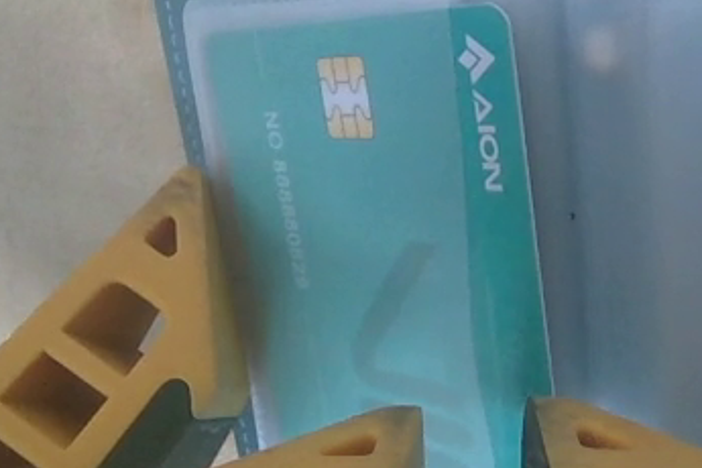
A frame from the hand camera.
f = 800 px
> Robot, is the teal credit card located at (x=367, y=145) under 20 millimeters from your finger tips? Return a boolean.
false
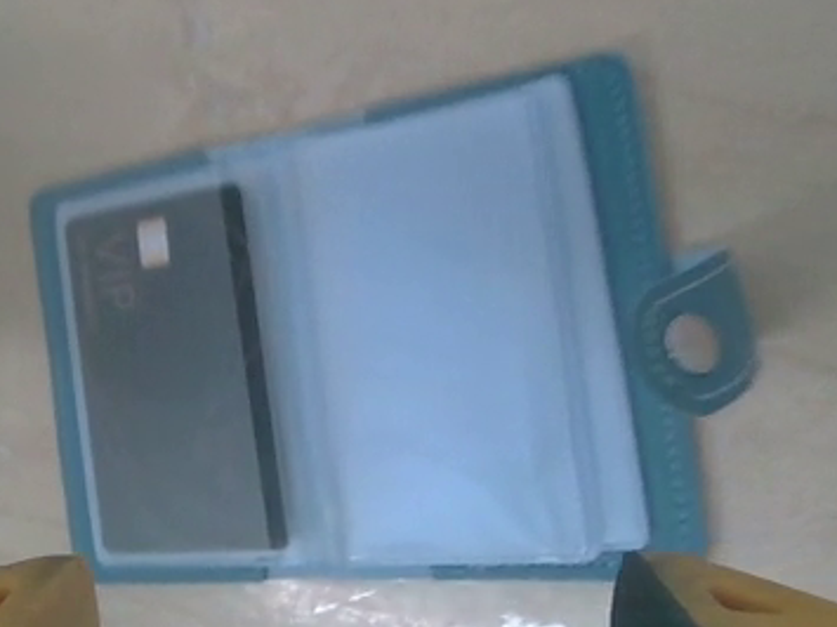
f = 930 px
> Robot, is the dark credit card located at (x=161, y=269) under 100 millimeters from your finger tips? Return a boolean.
false
